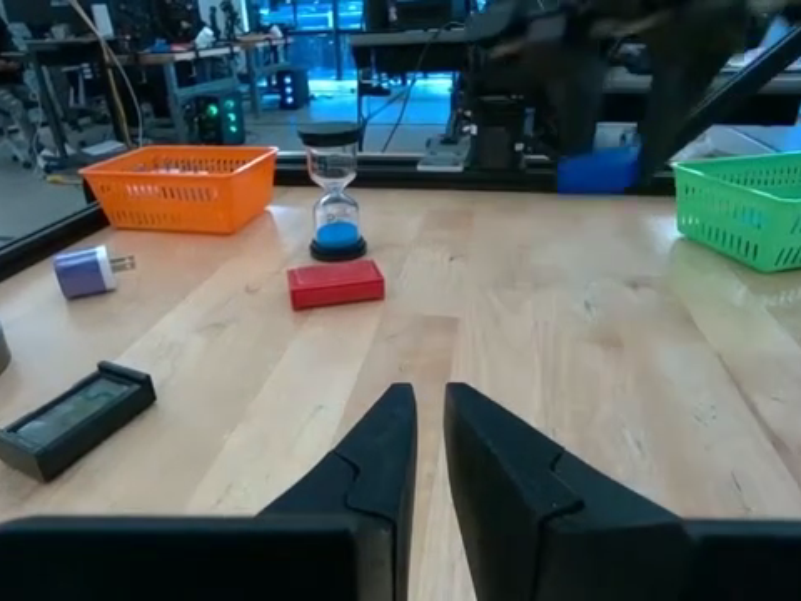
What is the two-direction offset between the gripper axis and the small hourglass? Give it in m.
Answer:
Slide 0.042 meters to the left and 0.036 meters up.
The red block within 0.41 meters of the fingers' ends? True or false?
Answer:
True
